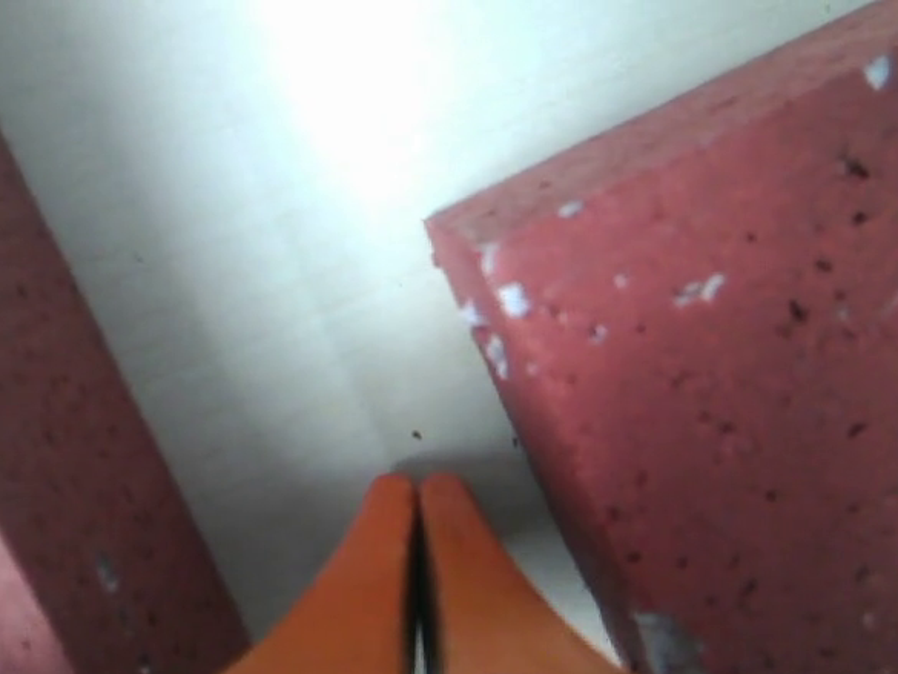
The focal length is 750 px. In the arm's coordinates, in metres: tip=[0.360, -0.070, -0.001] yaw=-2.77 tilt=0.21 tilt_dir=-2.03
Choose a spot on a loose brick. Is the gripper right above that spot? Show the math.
Loose brick: pixel (703, 386)
Spot straight below the gripper: (411, 511)
Offset right in the picture ≈ 0.025 m
Offset up in the picture ≈ 0.034 m
Picture right, in the arm's axes = (cos(yaw), sin(yaw)) = (cos(-2.77), sin(-2.77)) = (-0.932, -0.363)
Picture up, in the arm's axes = (-sin(yaw), cos(yaw)) = (0.363, -0.932)
Move = offset right · picture right + offset up · picture up = 0.025 · (-0.932, -0.363) + 0.034 · (0.363, -0.932) = (-0.011, -0.041) m
Target = tip + move = (0.360, -0.070) + (-0.011, -0.041) = (0.349, -0.111) m
Distance to move = √((-0.011)² + (-0.041)²) = 0.042 m
Lined up (within 0.02 m)? 0.042 ≥ 0.02, so no
